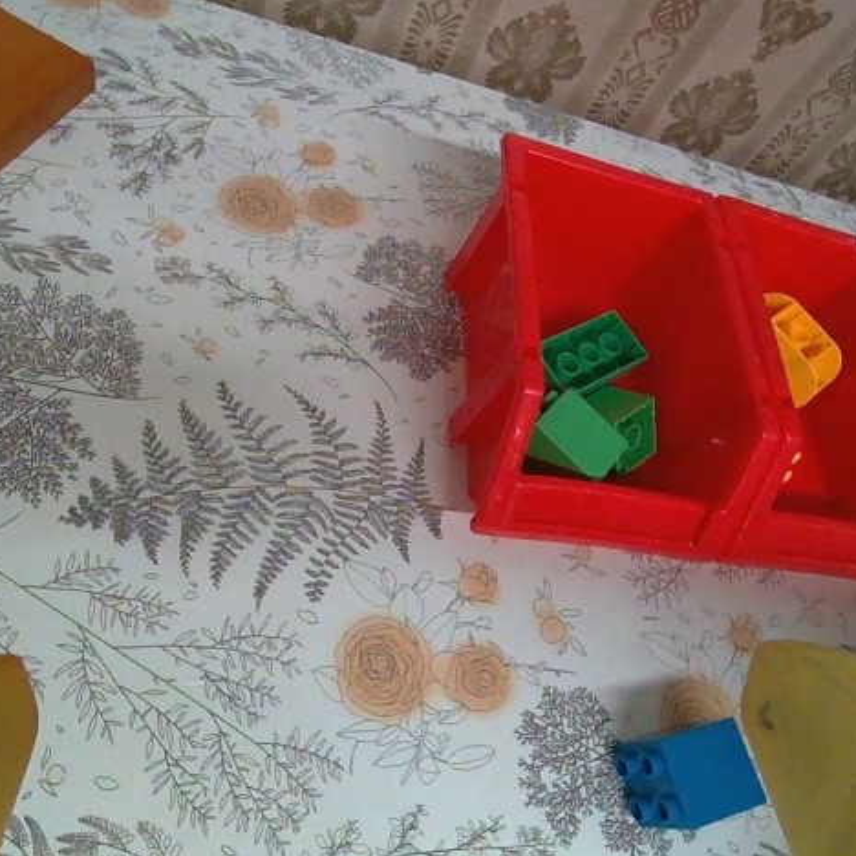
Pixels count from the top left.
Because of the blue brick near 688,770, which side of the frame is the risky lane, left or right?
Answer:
right
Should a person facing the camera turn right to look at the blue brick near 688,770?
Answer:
no
